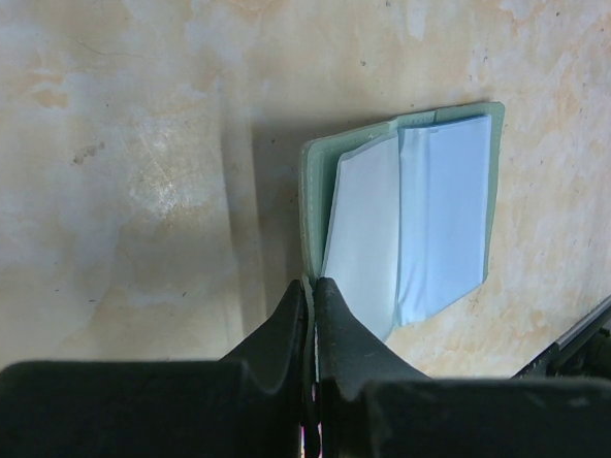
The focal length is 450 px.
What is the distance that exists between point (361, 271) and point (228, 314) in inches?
2.20

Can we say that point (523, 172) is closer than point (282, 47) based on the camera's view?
No

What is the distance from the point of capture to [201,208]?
5.59 inches

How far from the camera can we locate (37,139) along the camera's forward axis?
109 millimetres

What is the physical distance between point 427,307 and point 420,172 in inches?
2.84

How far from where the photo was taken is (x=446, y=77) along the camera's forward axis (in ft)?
0.68

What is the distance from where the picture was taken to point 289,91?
6.03 inches

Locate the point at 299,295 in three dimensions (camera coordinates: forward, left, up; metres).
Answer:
(0.125, 0.001, -0.019)

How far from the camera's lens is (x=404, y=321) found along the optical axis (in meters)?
0.22

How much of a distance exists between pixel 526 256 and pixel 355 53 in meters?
0.22

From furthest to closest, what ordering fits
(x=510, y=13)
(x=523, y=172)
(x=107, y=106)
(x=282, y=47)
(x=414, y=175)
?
(x=523, y=172), (x=510, y=13), (x=414, y=175), (x=282, y=47), (x=107, y=106)

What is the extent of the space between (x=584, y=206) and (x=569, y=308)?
9.9cm

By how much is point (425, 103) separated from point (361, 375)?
0.16m

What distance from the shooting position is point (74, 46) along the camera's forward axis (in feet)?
0.36

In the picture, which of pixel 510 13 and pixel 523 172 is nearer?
pixel 510 13

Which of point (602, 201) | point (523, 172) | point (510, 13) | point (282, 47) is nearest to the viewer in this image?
point (282, 47)

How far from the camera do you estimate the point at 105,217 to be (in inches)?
4.85

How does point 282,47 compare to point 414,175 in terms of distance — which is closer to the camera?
point 282,47

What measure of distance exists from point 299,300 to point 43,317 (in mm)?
68

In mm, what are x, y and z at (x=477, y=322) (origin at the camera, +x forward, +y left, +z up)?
(287, -112, -61)

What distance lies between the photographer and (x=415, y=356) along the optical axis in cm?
24.6

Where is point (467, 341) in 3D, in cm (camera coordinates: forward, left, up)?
(28.3, -10.4, -7.3)

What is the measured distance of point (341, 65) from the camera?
166 mm
